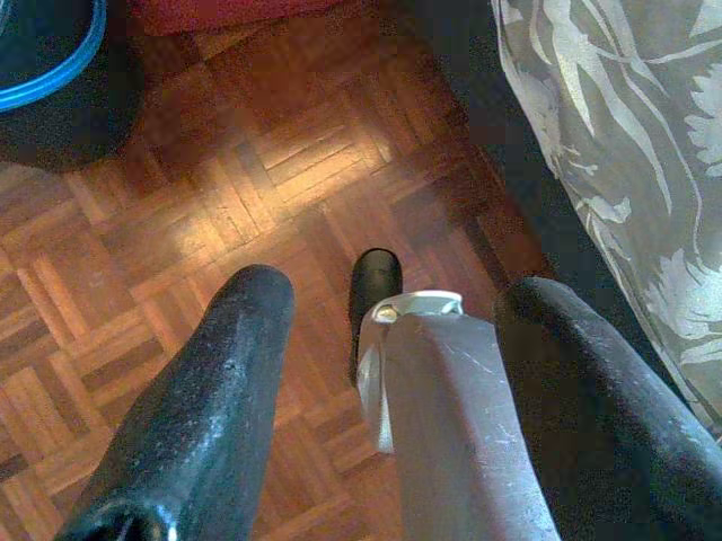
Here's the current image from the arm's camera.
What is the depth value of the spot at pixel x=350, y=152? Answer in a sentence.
From the lens, the spot at pixel x=350, y=152 is about 24.6 inches away.
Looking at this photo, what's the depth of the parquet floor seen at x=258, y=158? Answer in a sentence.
The parquet floor seen at x=258, y=158 has a depth from the camera of 24.6 inches.
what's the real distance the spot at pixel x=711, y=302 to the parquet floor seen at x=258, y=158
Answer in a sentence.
A string stretched from the spot at pixel x=711, y=302 to the parquet floor seen at x=258, y=158 would measure 20.7 inches.
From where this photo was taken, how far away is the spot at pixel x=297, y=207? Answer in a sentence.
In camera coordinates, the spot at pixel x=297, y=207 has a depth of 24.7 inches.
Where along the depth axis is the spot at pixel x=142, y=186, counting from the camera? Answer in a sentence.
The distance between the lens and the spot at pixel x=142, y=186 is 24.6 inches.
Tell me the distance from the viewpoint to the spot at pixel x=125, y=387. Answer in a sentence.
Relative to the camera, the spot at pixel x=125, y=387 sits at a depth of 25.0 inches.
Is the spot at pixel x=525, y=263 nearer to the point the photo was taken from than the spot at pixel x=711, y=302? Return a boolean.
false
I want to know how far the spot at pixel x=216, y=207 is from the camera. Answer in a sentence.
From the look of it, the spot at pixel x=216, y=207 is 24.6 inches from the camera.
